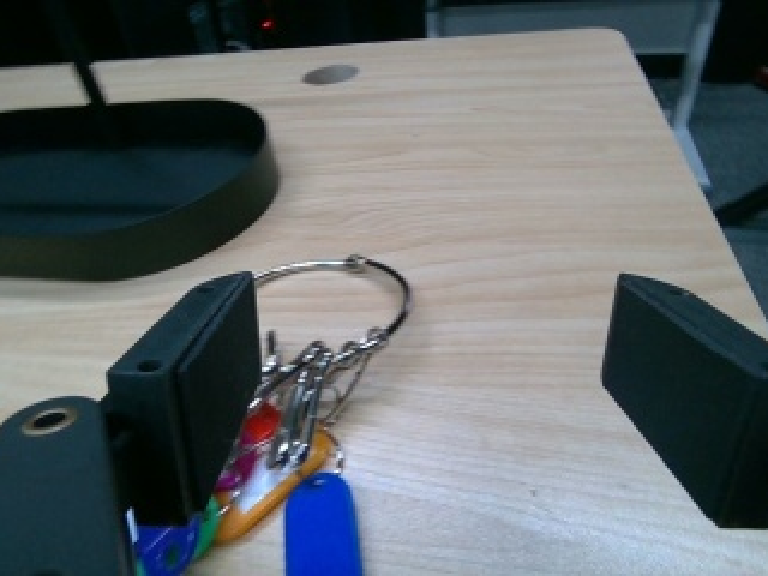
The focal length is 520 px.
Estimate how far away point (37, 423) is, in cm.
6.5
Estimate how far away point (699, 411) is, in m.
0.08
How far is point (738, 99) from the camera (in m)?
1.72
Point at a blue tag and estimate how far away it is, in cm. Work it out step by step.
Position in the image: (322, 538)
Edge pixels: (286, 524), (356, 524)
Size in pixels = 356 − 286 = 70 px
Physical size ≈ 2.1 cm
Distance = focal length × physical size ÷ size in pixels = 520 × 2.1 ÷ 70 = 15.6 cm
